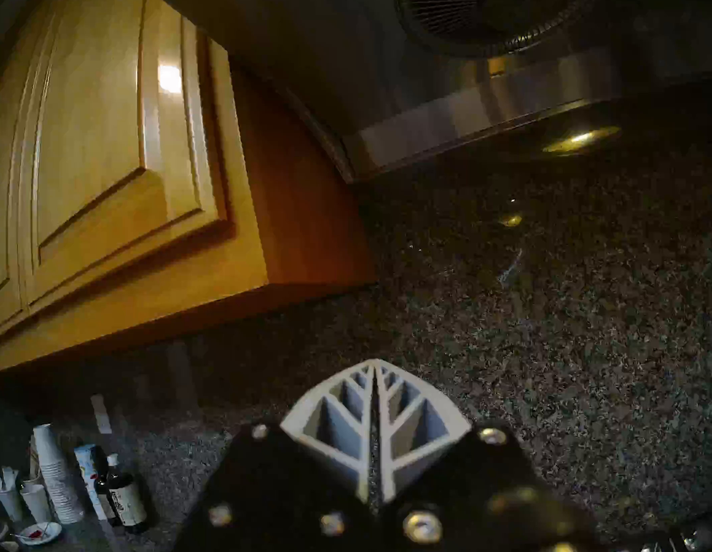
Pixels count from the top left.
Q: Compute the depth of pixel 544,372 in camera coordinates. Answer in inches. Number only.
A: 16.7
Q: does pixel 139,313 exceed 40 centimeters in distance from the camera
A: No
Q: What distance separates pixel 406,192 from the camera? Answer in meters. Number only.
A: 0.500
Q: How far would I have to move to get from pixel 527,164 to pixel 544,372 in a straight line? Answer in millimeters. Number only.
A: 295
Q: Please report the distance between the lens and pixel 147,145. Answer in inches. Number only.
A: 11.4
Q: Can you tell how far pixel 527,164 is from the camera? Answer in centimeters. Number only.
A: 43.4
